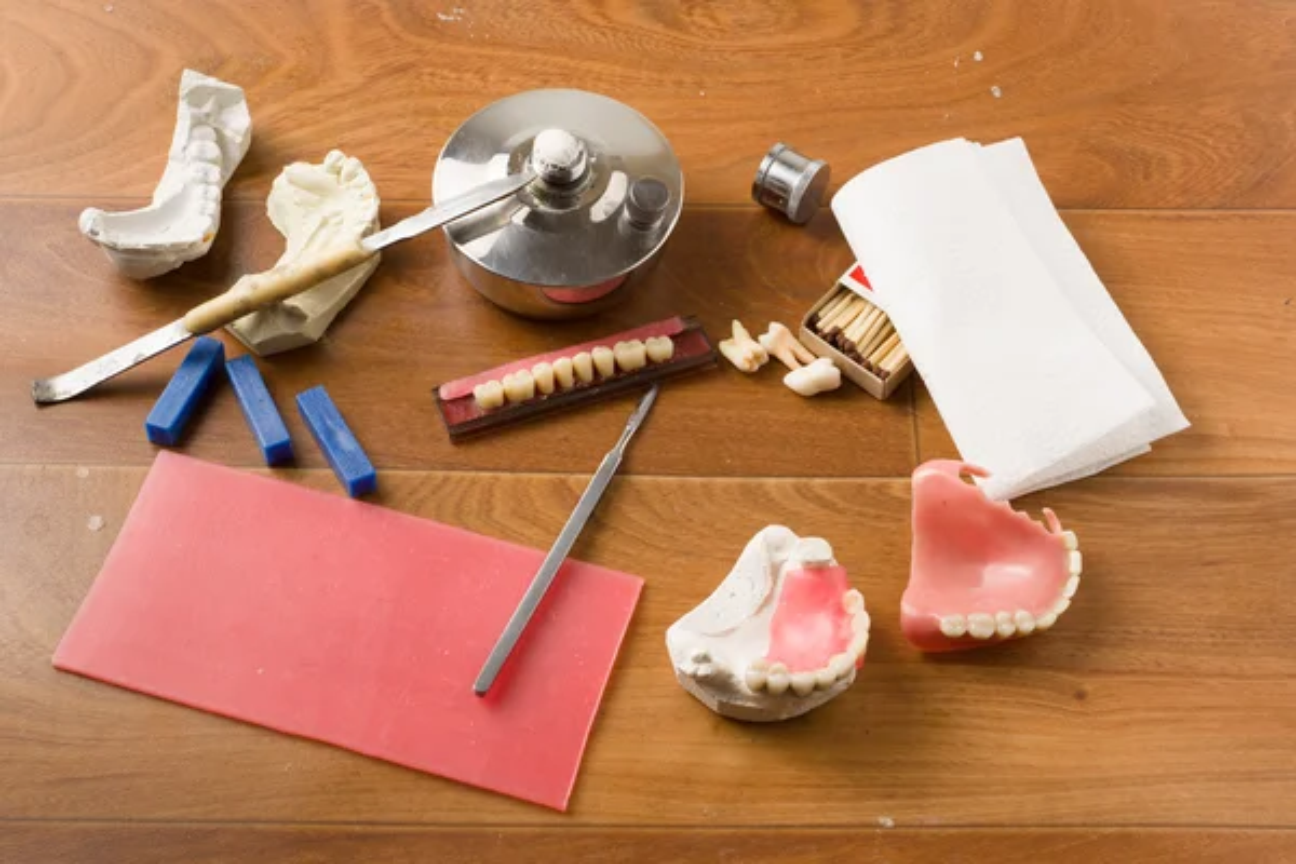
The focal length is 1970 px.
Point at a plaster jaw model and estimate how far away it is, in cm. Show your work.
Position in the image: (180, 184)
Endpoints: (128, 275), (238, 87)
Apparent size = √((238 − 128)² + (275 − 87)²) = 218 px
Actual size ≈ 7.7 cm
Depth = focal length × actual size / apparent size = 1970 × 7.7 / 218 = 69.6 cm
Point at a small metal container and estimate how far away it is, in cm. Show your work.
Position in the image: (564, 201)
Endpoints: (446, 227), (681, 173)
Apparent size = √((681 − 446)² + (227 − 173)²) = 241 px
Actual size ≈ 8.2 cm
Depth = focal length × actual size / apparent size = 1970 × 8.2 / 241 = 67.0 cm
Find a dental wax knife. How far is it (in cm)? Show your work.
Position in the image: (271, 292)
Endpoints: (33, 396), (530, 171)
Apparent size = √((530 − 33)² + (396 − 171)²) = 546 px
Actual size ≈ 18.3 cm
Depth = focal length × actual size / apparent size = 1970 × 18.3 / 546 = 66.0 cm
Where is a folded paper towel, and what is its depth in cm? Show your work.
Position in the image: (1005, 316)
Endpoints: (893, 160), (1109, 463)
Apparent size = √((1109 − 893)² + (463 − 160)²) = 372 px
Actual size ≈ 12.8 cm
Depth = focal length × actual size / apparent size = 1970 × 12.8 / 372 = 67.8 cm
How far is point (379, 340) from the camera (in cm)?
68.3
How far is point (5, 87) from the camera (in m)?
0.73
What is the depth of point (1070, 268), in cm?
69.7
